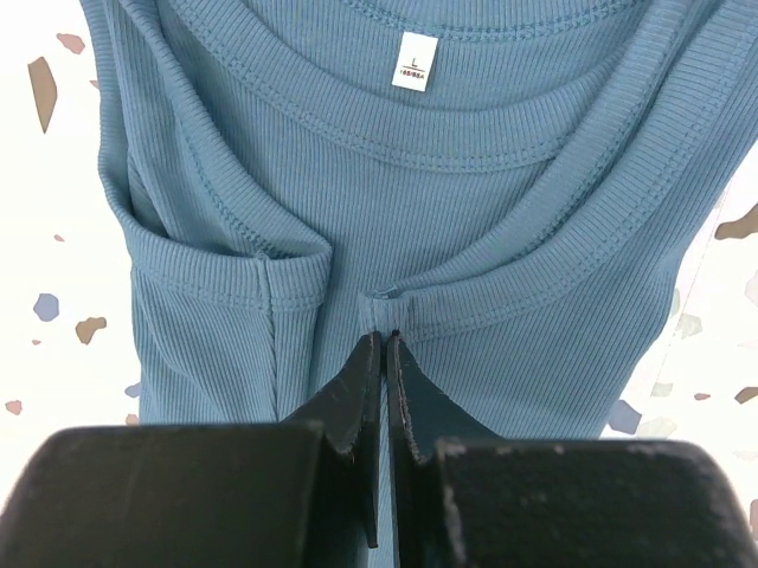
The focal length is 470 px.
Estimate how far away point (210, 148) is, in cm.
15.5
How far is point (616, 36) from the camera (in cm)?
13.7
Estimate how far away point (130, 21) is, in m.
0.149
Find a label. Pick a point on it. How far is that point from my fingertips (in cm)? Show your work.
Where the fingertips would meet: pixel (384, 347), depth ≈ 14.9 cm
Label: pixel (415, 59), depth ≈ 14.7 cm
Forward = object depth - fingertip depth = 14.7 - 14.9 = -0.2 cm
Right of the fingertips ≈ 1.0 cm
Down from the fingertips ≈ -9.1 cm
Straight-line distance = √(forward² + right² + down²) = √((-0.2)² + 1.0² + (-9.1)²) = 9.2 cm
